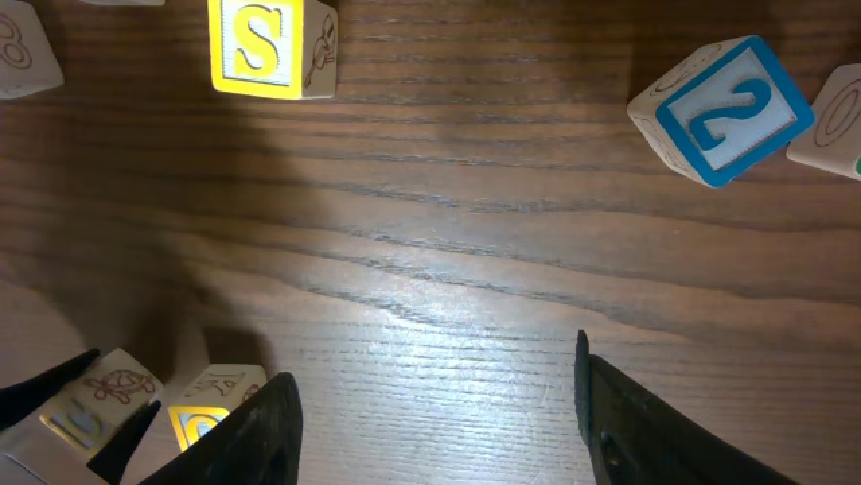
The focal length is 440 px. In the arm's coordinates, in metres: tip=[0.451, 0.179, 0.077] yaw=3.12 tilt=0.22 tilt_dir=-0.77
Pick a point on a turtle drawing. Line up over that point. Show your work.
Turtle drawing: at (124, 383)
Spot straight below the gripper: (461, 270)
Offset right in the image ≈ -0.158 m
Offset up in the image ≈ -0.062 m
Image right, in the arm's axes = (cos(yaw), sin(yaw)) = (cos(3.12), sin(3.12)) = (-1.000, 0.022)
Image up, in the arm's axes = (-sin(yaw), cos(yaw)) = (-0.022, -1.000)
Move = offset right × image right + offset up × image up = -0.158 × (-1.000, 0.022) + (-0.062) × (-0.022, -1.000) = (0.159, 0.059) m
Goal = tip + move = (0.451, 0.179) + (0.159, 0.059) = (0.610, 0.238) m
Length of the move = √(0.159² + 0.059²) = 0.170 m
Lined up to begin with (within 0.02 m)? 0.170 ≥ 0.02, so no
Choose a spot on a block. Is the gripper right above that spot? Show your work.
Block: at (273, 35)
Spot straight below the gripper: (461, 270)
Offset right in the image ≈ -0.054 m
Offset up in the image ≈ 0.082 m
Image right, in the arm's axes = (cos(yaw), sin(yaw)) = (cos(3.12), sin(3.12)) = (-1.000, 0.022)
Image up, in the arm's axes = (-sin(yaw), cos(yaw)) = (-0.022, -1.000)
Move = offset right × image right + offset up × image up = -0.054 × (-1.000, 0.022) + 0.082 × (-0.022, -1.000) = (0.052, -0.083) m
Goal = tip + move = (0.451, 0.179) + (0.052, -0.083) = (0.503, 0.096) m
Length of the move = √(0.052² + (-0.083)²) = 0.098 m
Lined up (within 0.02 m)? 0.098 ≥ 0.02, so no
